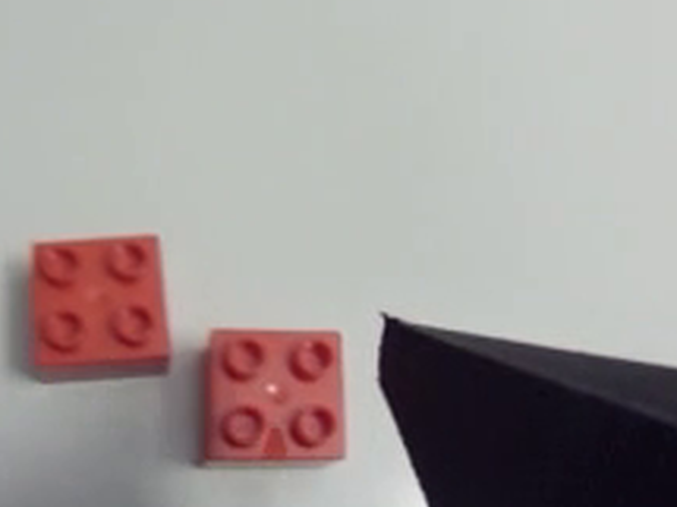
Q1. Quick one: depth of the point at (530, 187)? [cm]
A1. The estimated depth of the point at (530, 187) from the camera is 22.9 centimetres.

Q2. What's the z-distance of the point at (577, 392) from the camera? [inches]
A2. The range from the camera to the point at (577, 392) is 2.9 inches.

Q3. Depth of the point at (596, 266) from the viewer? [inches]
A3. Seen from the camera, the point at (596, 266) lies at a depth of 8.8 inches.

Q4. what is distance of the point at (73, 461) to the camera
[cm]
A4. The z-distance from the camera to the point at (73, 461) is 16.1 centimetres.

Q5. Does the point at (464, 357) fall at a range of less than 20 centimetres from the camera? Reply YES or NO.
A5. YES.

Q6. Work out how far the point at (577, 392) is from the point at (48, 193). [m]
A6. distance from the point at (577, 392) to the point at (48, 193) is roughly 0.157 metres

